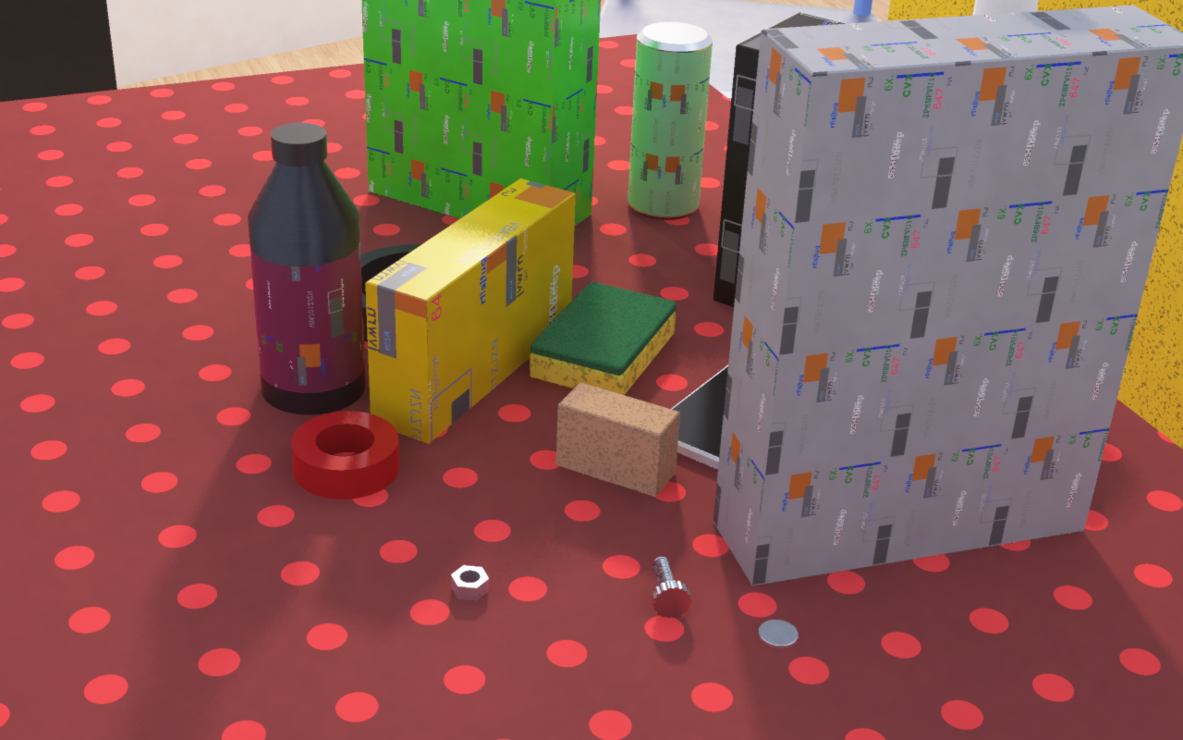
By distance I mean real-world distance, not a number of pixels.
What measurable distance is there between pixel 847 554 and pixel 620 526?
4.71 inches

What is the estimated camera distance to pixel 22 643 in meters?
0.74

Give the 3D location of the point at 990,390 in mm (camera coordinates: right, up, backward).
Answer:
(196, -10, -778)

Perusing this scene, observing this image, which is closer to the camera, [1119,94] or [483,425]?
[1119,94]

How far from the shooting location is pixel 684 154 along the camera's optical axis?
3.706 ft

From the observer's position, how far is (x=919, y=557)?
32.39 inches

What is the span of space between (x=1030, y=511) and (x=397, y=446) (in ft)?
1.11

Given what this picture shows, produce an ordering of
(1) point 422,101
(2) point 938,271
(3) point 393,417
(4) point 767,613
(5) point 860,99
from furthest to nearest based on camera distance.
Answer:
(1) point 422,101 > (3) point 393,417 > (4) point 767,613 > (2) point 938,271 > (5) point 860,99

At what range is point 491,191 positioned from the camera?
3.673 feet

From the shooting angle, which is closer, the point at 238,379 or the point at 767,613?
the point at 767,613

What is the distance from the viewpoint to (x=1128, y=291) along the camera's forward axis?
2.531ft

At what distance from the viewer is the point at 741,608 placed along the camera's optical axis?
784 mm

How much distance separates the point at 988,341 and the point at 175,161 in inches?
27.40

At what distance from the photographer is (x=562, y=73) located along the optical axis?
106.0cm

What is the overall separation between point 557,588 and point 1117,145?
0.34 metres

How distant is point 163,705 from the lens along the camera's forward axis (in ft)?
2.33

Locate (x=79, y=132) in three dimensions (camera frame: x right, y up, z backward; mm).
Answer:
(-404, 187, -1252)
